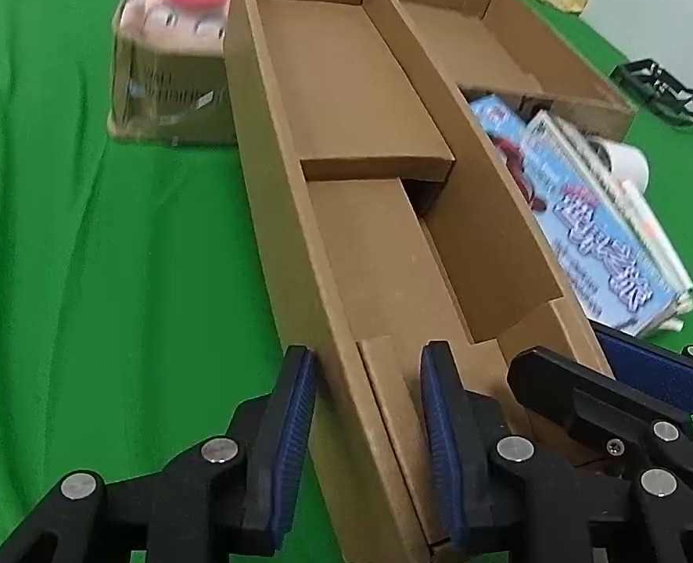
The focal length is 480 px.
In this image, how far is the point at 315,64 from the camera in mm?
210

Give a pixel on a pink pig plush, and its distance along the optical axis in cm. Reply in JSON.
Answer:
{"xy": [183, 1], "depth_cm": 27.7}

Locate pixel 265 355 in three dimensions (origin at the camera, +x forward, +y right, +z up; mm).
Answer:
(238, -40, -37)

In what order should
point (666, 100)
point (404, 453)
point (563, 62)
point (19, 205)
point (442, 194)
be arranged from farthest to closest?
point (666, 100) > point (563, 62) > point (19, 205) > point (442, 194) > point (404, 453)

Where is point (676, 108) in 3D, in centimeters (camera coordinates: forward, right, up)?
(59.2, 52.1, 26.1)

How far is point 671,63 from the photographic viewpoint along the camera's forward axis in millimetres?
661

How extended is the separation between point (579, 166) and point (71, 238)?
1.086ft

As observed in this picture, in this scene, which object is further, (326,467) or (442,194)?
(442,194)

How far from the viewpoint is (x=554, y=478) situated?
0.070 metres

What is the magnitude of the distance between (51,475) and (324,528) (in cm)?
12.3

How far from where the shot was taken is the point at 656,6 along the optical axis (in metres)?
0.661

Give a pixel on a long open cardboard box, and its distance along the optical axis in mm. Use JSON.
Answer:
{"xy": [371, 158], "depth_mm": 183}

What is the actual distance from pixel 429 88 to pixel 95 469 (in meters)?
0.228

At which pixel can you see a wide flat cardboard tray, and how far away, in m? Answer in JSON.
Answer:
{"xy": [526, 42], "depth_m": 0.504}

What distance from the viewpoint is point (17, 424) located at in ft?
0.593

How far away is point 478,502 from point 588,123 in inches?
15.60

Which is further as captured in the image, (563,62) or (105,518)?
(563,62)

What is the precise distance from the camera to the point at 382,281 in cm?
16.9

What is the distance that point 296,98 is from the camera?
0.194 meters

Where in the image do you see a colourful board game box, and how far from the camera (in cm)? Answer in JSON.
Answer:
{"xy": [590, 227], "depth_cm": 25.1}

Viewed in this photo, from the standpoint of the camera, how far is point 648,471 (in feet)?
0.222
